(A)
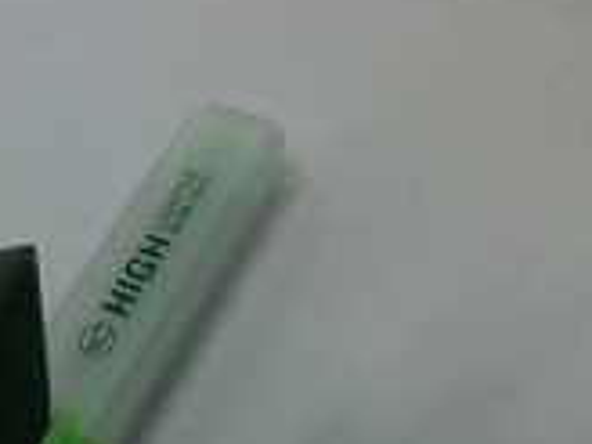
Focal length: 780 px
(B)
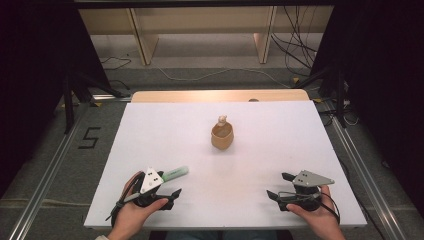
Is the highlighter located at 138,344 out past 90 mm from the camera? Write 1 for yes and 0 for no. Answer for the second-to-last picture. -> 1
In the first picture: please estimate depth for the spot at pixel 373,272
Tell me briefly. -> The camera is separated from the spot at pixel 373,272 by 171 mm.
